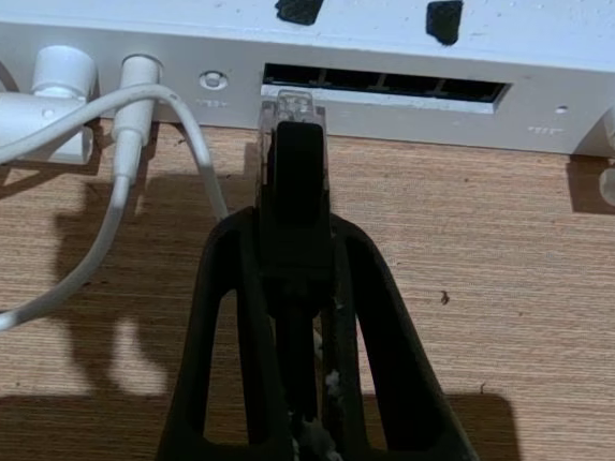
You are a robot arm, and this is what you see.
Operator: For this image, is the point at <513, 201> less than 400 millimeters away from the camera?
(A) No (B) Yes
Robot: B
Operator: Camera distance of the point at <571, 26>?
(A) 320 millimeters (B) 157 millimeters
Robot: B
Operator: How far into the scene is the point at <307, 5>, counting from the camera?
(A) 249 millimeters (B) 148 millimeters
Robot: B
